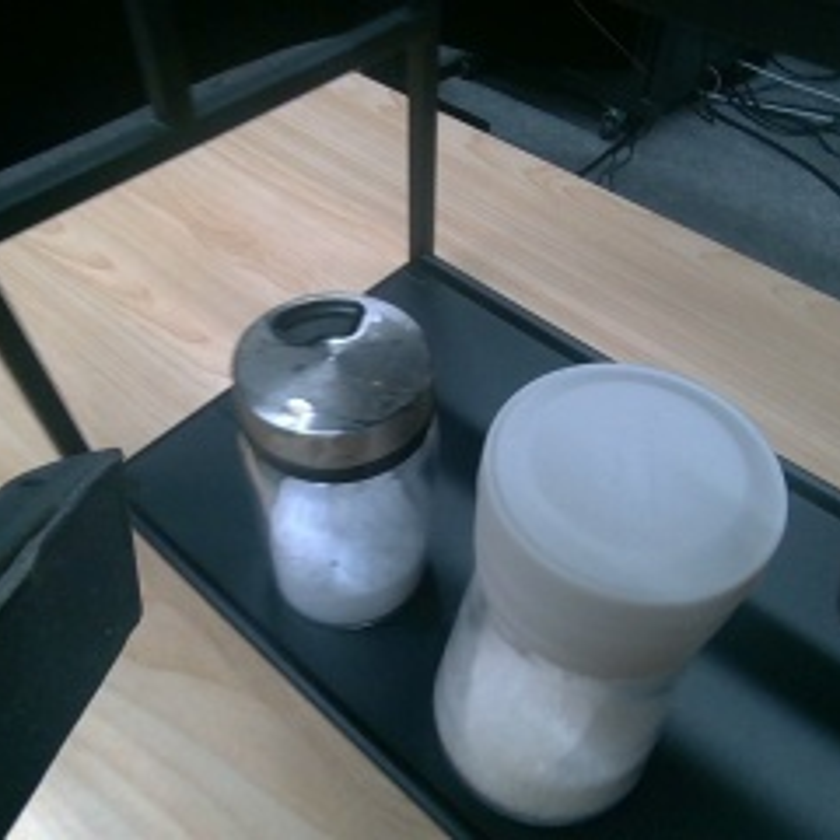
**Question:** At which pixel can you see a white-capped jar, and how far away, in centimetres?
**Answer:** <614, 579>, 13 cm

